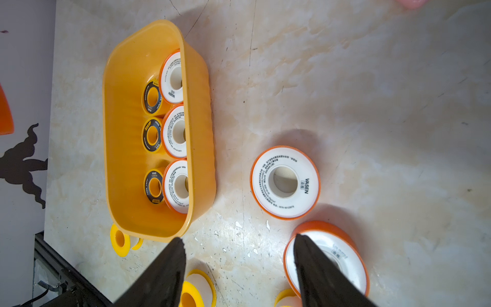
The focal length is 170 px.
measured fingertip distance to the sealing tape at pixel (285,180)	121 mm
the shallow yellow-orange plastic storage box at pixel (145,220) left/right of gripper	left
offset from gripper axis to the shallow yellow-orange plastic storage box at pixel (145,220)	left: 137 mm; down: 109 mm
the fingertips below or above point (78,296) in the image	above
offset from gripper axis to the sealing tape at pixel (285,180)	right: 52 mm; down: 34 mm
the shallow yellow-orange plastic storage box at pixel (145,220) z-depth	248 mm
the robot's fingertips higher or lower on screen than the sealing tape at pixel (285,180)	lower
